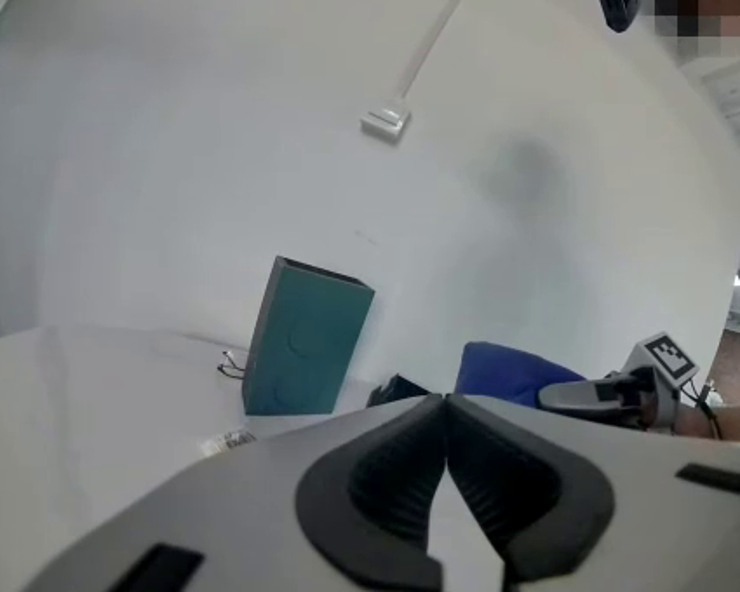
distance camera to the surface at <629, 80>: 43.8cm
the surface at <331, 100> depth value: 50.3cm
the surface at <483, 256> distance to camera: 56.7cm
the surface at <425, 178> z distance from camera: 53.5cm
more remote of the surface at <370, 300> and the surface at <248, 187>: the surface at <248, 187>
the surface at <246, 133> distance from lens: 51.7cm
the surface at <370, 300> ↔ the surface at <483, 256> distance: 31.1cm
